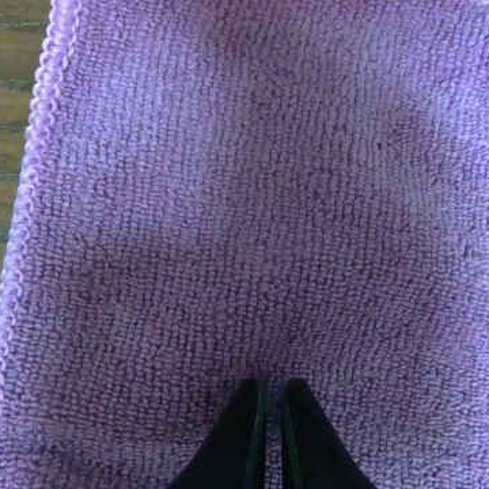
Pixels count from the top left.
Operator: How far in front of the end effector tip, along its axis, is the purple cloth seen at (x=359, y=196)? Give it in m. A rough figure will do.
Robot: About 0.03 m, forward only.
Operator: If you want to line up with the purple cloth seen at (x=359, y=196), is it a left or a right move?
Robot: Confirmed: right.
